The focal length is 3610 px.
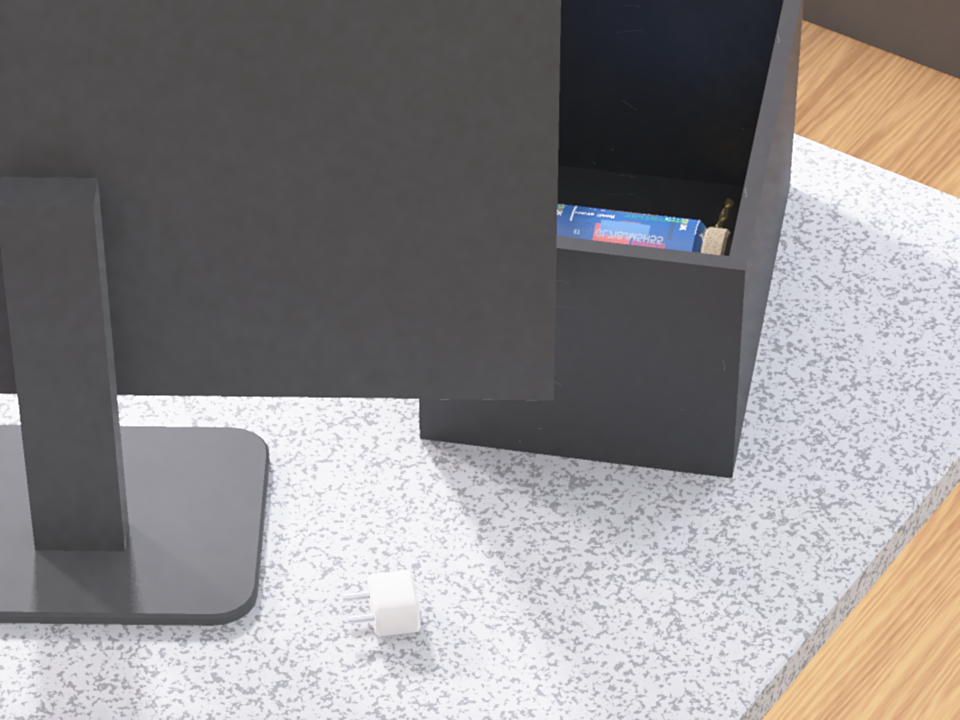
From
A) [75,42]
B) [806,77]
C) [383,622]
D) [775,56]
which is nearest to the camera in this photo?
[75,42]

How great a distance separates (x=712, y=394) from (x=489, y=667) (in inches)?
8.90

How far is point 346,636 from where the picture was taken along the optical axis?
2.155 m

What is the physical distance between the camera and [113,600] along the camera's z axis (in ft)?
7.100

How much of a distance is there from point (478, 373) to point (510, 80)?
0.711 ft

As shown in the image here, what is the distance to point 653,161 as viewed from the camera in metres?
2.475

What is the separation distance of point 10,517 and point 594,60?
0.517 m

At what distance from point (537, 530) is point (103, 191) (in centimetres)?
36.7

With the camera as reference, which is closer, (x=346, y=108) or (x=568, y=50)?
(x=346, y=108)

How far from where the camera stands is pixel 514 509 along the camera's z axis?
223.8 centimetres

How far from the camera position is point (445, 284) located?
6.843 ft

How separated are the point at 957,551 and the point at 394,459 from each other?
1.156 metres

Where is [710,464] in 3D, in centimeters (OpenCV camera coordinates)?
(14.4, 6.5, 225.4)

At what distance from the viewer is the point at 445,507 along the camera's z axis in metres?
2.239

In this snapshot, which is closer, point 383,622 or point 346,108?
point 346,108

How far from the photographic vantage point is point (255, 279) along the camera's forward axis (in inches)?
82.11

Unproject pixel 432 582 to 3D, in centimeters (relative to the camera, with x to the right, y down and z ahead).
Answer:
(-2.9, 13.5, 219.0)

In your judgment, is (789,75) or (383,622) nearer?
(383,622)

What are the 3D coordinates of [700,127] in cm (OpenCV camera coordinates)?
(15.0, -15.8, 244.8)

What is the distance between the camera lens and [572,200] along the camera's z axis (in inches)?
96.97

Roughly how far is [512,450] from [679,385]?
126mm

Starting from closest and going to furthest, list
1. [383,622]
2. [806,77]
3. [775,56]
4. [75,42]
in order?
1. [75,42]
2. [383,622]
3. [775,56]
4. [806,77]

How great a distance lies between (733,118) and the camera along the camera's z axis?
2.438 meters
